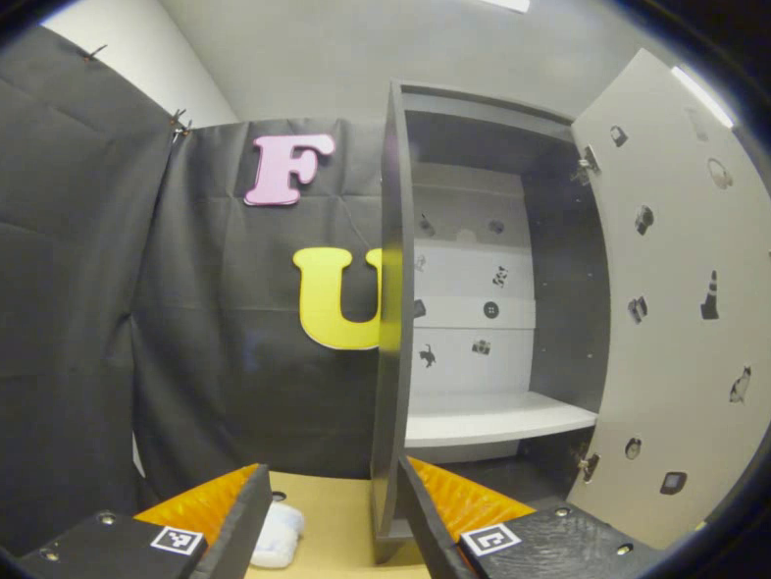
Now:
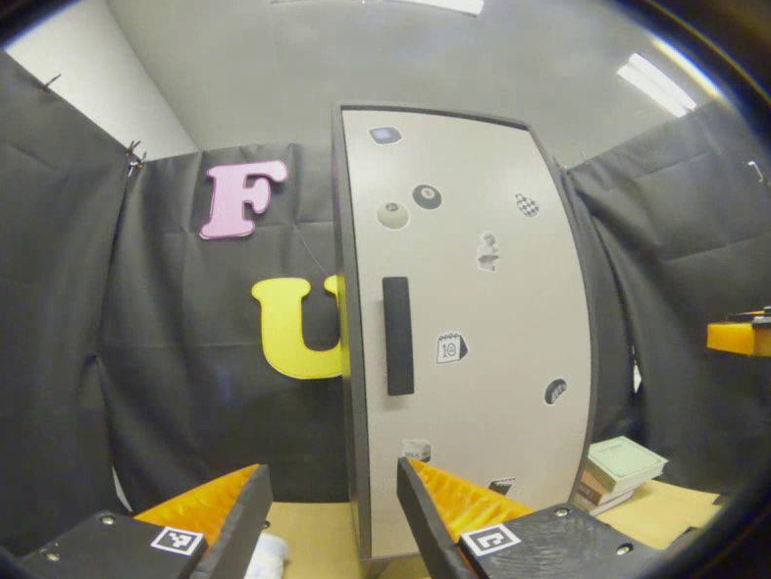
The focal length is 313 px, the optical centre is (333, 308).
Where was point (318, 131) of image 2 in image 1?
[364, 110]
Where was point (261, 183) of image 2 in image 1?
[308, 154]
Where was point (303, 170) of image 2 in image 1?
[350, 145]
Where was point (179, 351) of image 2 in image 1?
[214, 314]
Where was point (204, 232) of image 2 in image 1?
[249, 198]
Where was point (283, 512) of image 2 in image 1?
[302, 486]
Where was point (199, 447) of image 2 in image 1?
[224, 411]
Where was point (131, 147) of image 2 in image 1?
[177, 115]
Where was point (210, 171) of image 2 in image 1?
[257, 140]
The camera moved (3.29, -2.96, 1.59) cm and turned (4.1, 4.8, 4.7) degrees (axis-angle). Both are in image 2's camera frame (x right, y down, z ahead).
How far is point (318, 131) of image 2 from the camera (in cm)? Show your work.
In image 1: (364, 110)
Lens distortion: too large to triangulate
Estimated depth ~ 243.2 cm
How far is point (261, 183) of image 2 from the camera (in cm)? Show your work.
In image 1: (308, 154)
Lens distortion: too large to triangulate
Estimated depth ~ 99.4 cm
